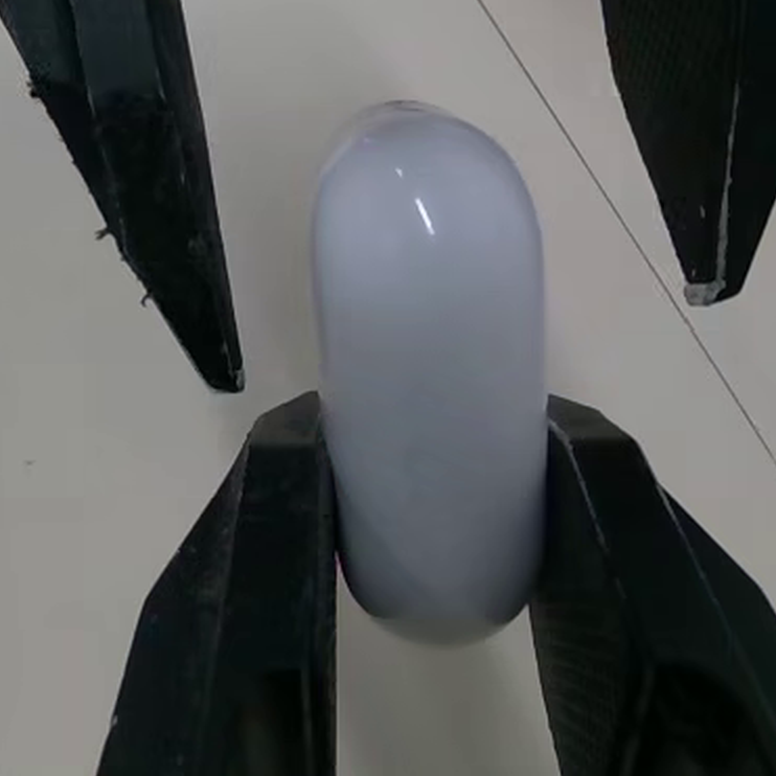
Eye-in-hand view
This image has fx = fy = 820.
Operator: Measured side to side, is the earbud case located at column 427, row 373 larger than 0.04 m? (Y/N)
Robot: N
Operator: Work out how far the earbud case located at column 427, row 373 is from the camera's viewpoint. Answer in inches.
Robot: 2.8 in
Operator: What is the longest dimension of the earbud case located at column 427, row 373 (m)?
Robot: 0.049 m
